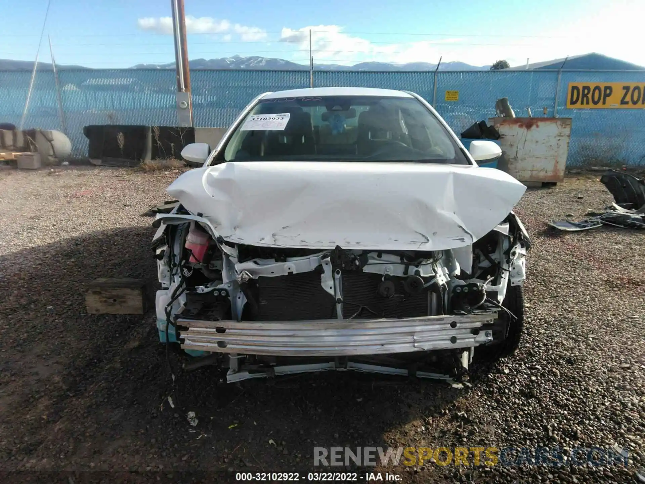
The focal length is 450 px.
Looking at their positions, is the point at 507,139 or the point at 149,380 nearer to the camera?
the point at 149,380

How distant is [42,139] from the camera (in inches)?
431

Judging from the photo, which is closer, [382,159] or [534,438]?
[534,438]

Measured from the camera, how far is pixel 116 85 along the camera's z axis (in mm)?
11898

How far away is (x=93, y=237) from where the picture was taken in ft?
18.0

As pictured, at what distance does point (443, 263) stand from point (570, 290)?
2382 mm

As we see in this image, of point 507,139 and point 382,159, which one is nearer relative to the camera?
point 382,159

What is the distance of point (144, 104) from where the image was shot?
39.3 feet

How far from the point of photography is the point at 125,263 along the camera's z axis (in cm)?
467

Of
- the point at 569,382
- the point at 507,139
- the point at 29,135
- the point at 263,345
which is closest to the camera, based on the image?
the point at 263,345

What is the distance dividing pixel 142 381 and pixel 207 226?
121cm

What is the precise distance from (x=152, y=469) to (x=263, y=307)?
0.92 m

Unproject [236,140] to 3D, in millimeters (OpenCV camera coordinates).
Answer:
(-649, -766, 3395)

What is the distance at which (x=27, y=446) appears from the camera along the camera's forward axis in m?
2.27

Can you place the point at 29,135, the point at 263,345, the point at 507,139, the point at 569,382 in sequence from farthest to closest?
1. the point at 29,135
2. the point at 507,139
3. the point at 569,382
4. the point at 263,345

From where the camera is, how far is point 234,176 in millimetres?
2502

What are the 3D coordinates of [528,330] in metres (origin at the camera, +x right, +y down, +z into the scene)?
(1.55, 0.66, 3.39)

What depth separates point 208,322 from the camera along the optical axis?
6.85 feet

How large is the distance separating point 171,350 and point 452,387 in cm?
165

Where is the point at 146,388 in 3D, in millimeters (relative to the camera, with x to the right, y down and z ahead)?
(-1075, 894, 2758)

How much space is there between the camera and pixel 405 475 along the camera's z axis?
214 cm

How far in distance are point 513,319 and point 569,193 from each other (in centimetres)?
692

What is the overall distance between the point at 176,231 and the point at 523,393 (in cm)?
229
